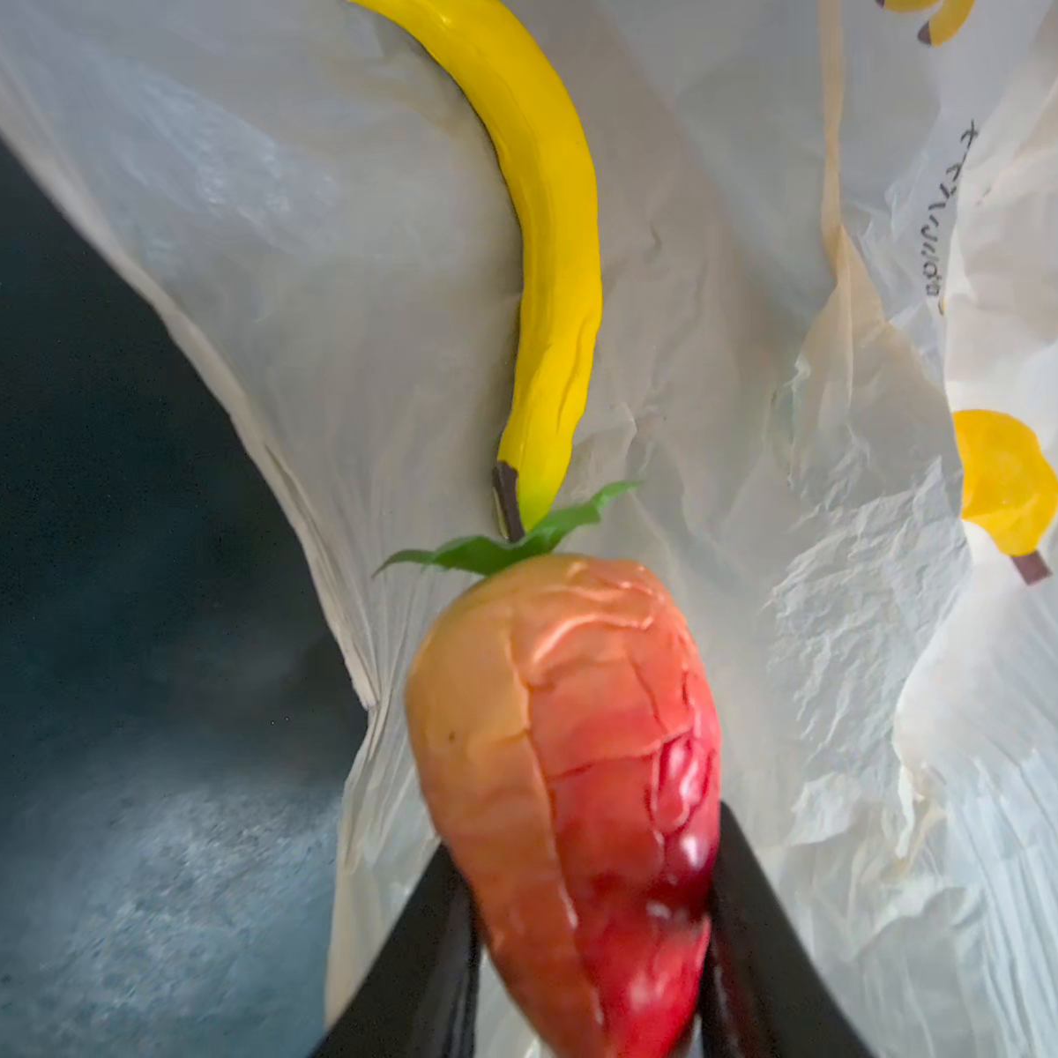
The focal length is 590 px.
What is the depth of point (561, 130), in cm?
22.4
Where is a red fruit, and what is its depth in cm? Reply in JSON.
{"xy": [563, 721], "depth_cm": 7.2}
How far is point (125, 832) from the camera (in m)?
0.156
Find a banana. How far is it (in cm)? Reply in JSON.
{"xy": [475, 38], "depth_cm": 20.7}
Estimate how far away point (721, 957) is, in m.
0.065
